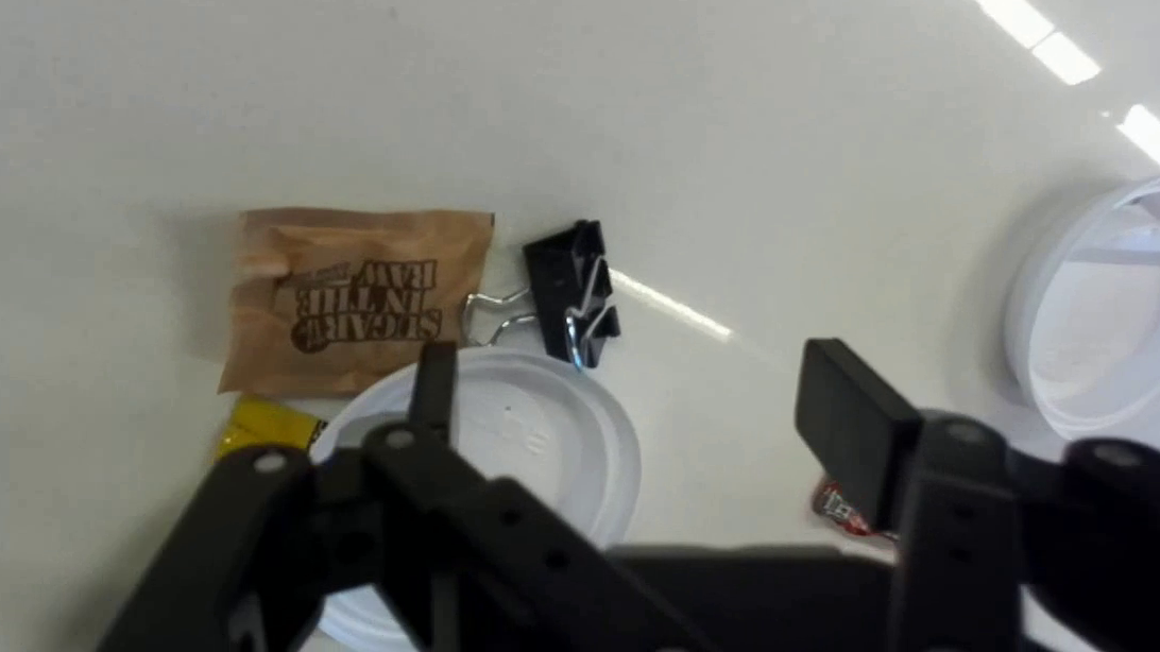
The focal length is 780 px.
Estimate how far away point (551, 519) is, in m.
0.093
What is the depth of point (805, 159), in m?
0.212
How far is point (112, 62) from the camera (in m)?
0.159
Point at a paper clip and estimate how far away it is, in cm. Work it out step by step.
Position in the image: (555, 287)
Edges: (461, 318), (611, 289)
Apparent size = sqrt((611 - 461)^2 + (318 - 289)^2) = 153 px
Real size ≈ 3.9 cm
Distance = focal length * real size / apparent size = 780 * 3.9 / 153 = 19.9 cm
